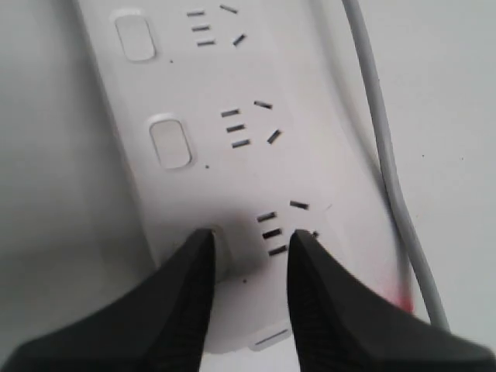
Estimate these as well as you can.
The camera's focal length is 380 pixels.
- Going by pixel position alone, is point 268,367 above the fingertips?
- No.
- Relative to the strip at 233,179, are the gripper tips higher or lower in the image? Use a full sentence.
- In the image, the gripper tips appear lower than the strip at 233,179.
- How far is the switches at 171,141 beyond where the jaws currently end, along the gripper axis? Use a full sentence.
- Projected onto the approach axis, the distance from the fingertips to the switches at 171,141 comes to 3.2 cm.
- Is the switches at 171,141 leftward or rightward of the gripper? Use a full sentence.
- Horizontally, the switches at 171,141 are offset from the gripper to the left.
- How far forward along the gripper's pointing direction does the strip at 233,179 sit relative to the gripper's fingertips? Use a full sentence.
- For the fingertips to be even with the strip at 233,179, the arm must advance 3.1 cm.
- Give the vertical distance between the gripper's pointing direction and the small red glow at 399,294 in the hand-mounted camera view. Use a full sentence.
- From the hand camera's perspective, the small red glow at 399,294 is offset from the gripper centerline by 4.8 cm down.
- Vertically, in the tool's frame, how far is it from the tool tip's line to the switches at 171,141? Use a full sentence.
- In the wrist camera image, the vertical offset of the switches at 171,141 from the gripper's pointing line is 3.5 cm up.
